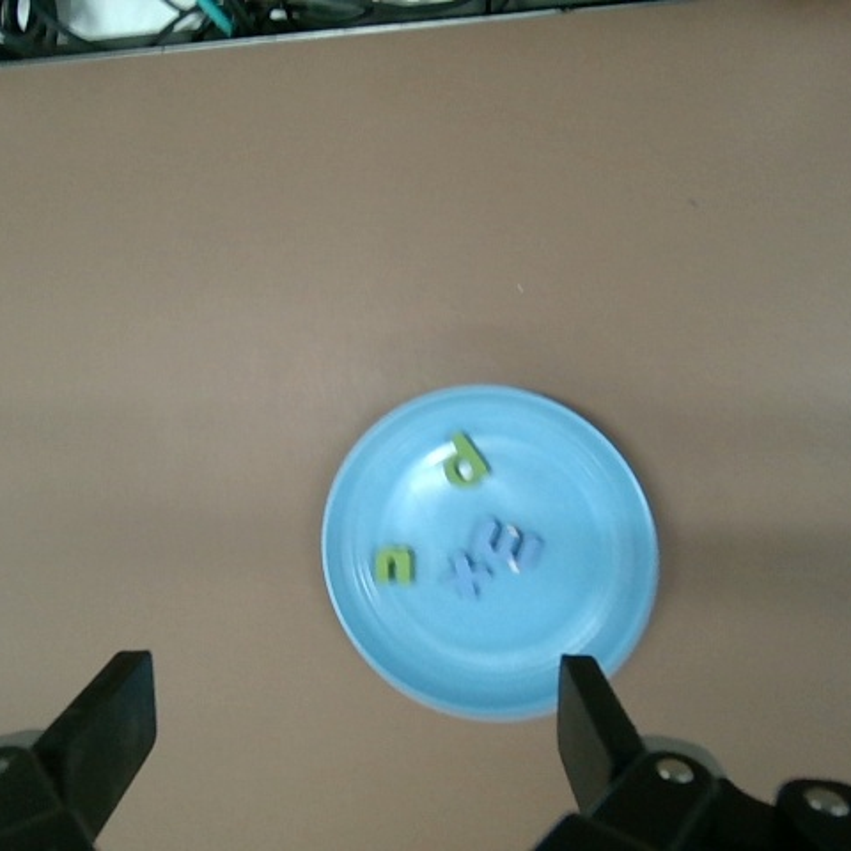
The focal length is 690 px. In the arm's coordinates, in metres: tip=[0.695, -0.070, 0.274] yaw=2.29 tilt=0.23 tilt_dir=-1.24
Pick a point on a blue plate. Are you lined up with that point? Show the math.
Blue plate: pixel (490, 539)
Where the gripper would land: (478, 531)
Offset right in the picture ≈ 0.007 m
Offset up in the picture ≈ -0.006 m
Picture right, in the arm's axes = (cos(yaw), sin(yaw)) = (cos(2.29), sin(2.29)) = (-0.659, 0.752)
Picture up, in the arm's axes = (-sin(yaw), cos(yaw)) = (-0.752, -0.659)
Move = offset right × picture right + offset up × picture up = 0.007 × (-0.659, 0.752) + (-0.006) × (-0.752, -0.659) = (0.000, 0.009) m
Goal = tip + move = (0.695, -0.070) + (0.000, 0.009) = (0.695, -0.061) m
Length of the move = √(0.000² + 0.009²) = 0.009 m
Lined up (within 0.02 m)? 0.009 < 0.02, so yes
